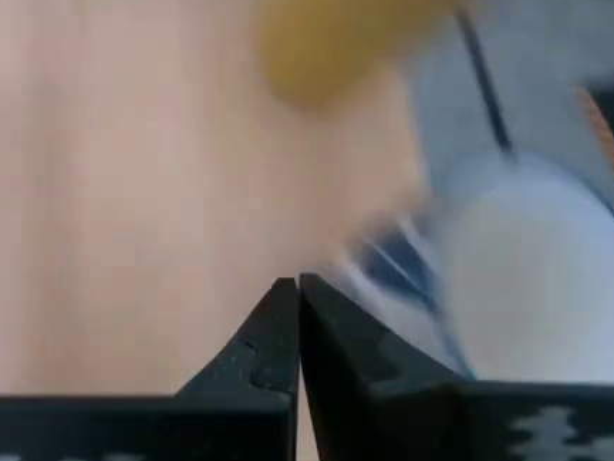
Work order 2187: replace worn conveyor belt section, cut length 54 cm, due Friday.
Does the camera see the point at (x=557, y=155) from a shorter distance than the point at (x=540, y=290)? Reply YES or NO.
NO
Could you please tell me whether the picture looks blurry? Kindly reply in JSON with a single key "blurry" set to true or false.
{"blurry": true}
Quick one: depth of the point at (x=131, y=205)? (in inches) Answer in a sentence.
It's about 13.9 inches away.
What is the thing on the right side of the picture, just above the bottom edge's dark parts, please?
It is a blurry, rounded, whitish object that looks like a dish or a plate.
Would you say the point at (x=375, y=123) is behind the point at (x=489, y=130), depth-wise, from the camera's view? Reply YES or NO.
NO
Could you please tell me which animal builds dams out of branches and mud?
The beaver
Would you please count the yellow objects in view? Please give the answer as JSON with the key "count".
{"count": 1}
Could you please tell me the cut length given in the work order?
The cut length given in the work order is 54 cm.
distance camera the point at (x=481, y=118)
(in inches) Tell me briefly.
68.7 inches.
